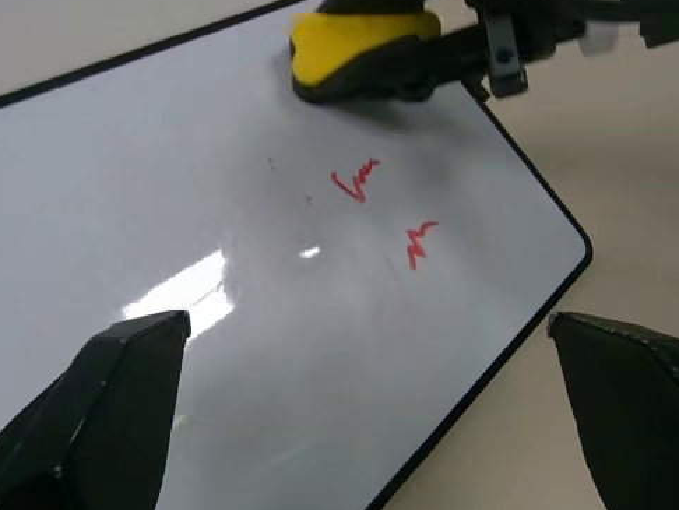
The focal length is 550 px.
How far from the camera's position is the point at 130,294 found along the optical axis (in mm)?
184

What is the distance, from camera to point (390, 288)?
0.759ft

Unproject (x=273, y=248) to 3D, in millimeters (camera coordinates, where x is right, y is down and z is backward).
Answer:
(-26, -2, -215)

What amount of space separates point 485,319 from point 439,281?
2.7 centimetres

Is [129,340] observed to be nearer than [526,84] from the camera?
Yes

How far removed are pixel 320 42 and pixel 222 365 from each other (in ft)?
0.462

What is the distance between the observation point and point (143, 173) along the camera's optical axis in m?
0.203

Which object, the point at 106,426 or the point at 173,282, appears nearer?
the point at 106,426

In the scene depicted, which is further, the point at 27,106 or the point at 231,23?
the point at 231,23

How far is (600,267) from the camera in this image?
0.976 feet

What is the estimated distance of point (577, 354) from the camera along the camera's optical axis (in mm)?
96

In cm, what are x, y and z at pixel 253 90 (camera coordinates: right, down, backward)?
(-3.7, -7.1, -24.1)

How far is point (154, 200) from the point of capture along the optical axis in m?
0.201

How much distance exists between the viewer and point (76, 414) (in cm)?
6.2

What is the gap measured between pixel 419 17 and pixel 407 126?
5.2cm

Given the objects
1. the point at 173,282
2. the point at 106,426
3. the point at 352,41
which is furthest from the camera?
the point at 352,41

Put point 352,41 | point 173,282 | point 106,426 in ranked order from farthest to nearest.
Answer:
point 352,41 > point 173,282 > point 106,426

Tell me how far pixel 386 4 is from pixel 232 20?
0.229 feet

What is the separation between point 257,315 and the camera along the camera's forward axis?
20.1cm

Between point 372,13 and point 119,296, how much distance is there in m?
0.155

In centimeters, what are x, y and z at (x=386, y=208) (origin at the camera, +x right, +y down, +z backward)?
(2.1, -2.0, -24.7)

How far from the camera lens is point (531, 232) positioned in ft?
0.927

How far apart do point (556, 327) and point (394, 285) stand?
0.129 m
